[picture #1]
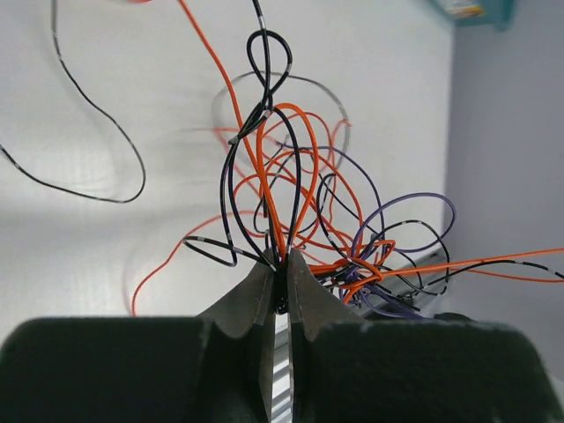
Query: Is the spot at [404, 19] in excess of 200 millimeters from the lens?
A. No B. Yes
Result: B. Yes
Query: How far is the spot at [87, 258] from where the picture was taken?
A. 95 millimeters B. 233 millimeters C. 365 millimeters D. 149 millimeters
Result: B. 233 millimeters
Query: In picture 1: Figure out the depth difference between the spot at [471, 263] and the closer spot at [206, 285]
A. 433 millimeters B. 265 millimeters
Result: A. 433 millimeters
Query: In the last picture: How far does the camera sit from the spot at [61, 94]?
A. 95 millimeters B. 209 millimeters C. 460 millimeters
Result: B. 209 millimeters
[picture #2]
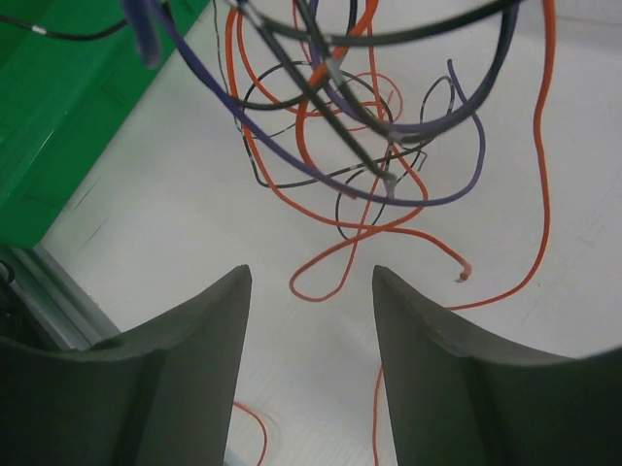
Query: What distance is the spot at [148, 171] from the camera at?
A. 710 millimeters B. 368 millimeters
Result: B. 368 millimeters
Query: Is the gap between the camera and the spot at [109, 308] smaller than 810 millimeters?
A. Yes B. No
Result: A. Yes
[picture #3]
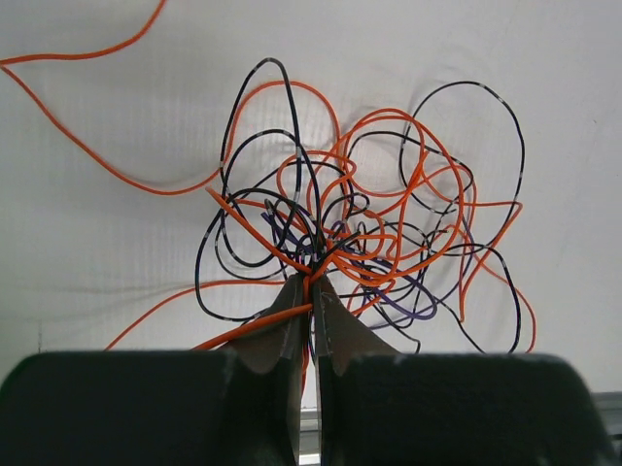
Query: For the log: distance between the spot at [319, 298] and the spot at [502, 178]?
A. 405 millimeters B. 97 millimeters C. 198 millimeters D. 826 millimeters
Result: C. 198 millimeters
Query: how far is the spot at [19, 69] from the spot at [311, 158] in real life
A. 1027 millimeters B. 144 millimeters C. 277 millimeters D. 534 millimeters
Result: B. 144 millimeters
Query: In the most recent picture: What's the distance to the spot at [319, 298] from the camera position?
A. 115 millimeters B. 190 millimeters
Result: A. 115 millimeters
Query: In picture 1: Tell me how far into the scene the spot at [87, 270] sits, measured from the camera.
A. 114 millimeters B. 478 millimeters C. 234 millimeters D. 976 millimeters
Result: C. 234 millimeters
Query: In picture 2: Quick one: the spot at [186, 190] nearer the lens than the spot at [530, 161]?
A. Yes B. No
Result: B. No
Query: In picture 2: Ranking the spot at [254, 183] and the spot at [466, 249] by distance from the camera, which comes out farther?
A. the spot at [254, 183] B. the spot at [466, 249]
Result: A. the spot at [254, 183]
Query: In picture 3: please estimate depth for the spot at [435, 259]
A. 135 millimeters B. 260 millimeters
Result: B. 260 millimeters
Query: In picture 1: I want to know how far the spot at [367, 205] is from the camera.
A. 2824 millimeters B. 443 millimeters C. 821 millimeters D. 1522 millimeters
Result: B. 443 millimeters
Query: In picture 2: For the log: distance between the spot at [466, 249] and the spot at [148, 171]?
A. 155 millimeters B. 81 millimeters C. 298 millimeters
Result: C. 298 millimeters
